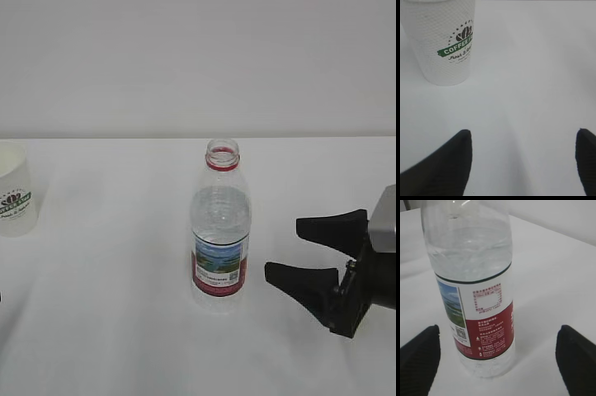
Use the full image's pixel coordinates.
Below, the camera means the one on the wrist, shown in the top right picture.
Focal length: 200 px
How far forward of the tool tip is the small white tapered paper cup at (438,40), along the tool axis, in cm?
Projected onto the approach axis, the distance from the fingertips to the small white tapered paper cup at (438,40) comes to 9.5 cm.
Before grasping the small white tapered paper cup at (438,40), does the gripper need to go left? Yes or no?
yes
